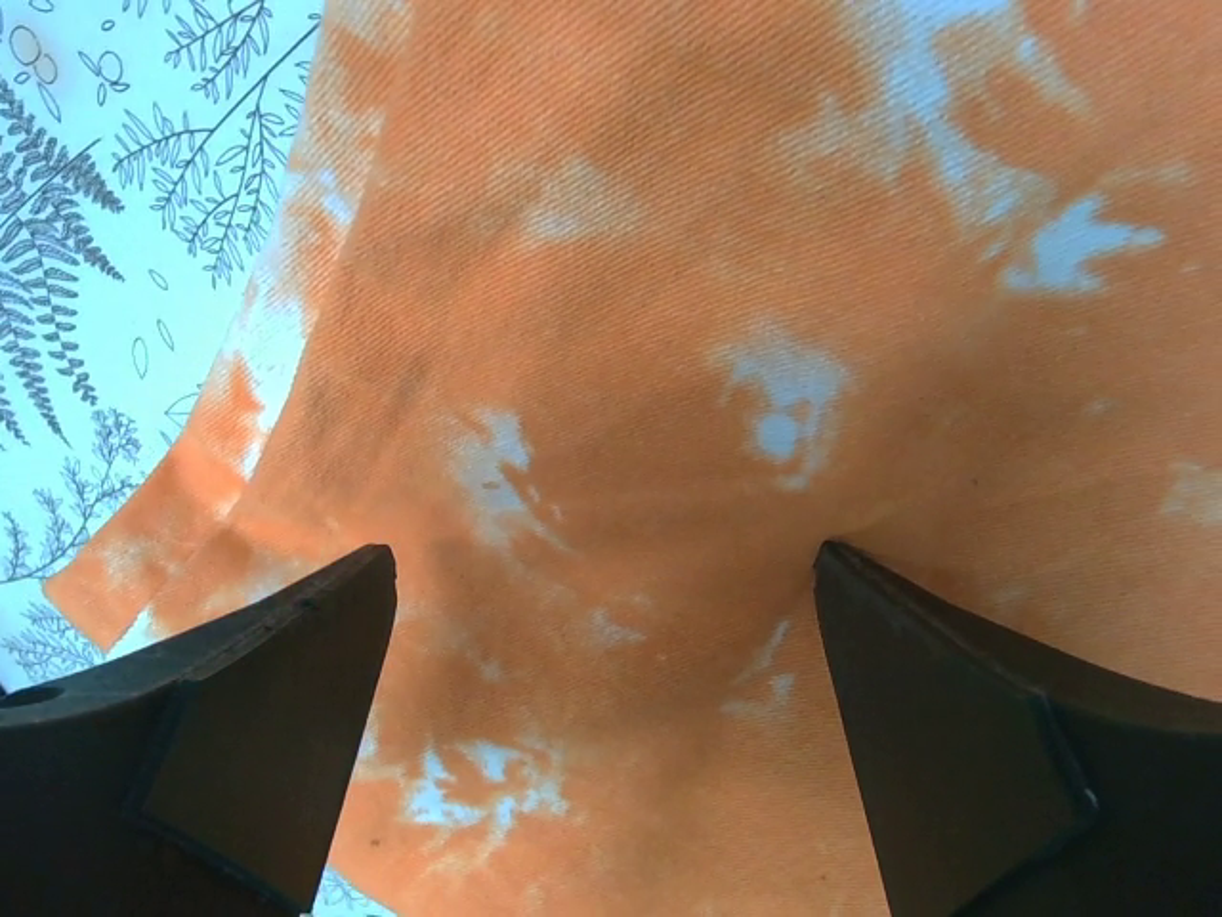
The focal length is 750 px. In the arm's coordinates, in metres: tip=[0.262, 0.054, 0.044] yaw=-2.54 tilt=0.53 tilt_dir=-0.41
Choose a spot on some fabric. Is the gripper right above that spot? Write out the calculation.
Fabric: pixel (655, 295)
Where the gripper would land: (608, 557)
Error right in the picture ≈ 0.008 m
Error up in the picture ≈ 0.053 m
Picture right, in the arm's axes = (cos(yaw), sin(yaw)) = (cos(-2.54), sin(-2.54)) = (-0.824, -0.566)
Picture up, in the arm's axes = (-sin(yaw), cos(yaw)) = (0.566, -0.824)
Move = error right × picture right + error up × picture up = 0.008 × (-0.824, -0.566) + 0.053 × (0.566, -0.824) = (0.023, -0.048) m
Goal = tip + move = (0.262, 0.054) + (0.023, -0.048) = (0.285, 0.006) m
Length of the move = √(0.023² + (-0.048)²) = 0.053 m
Lined up (within 0.02 m)? 0.053 ≥ 0.02, so no
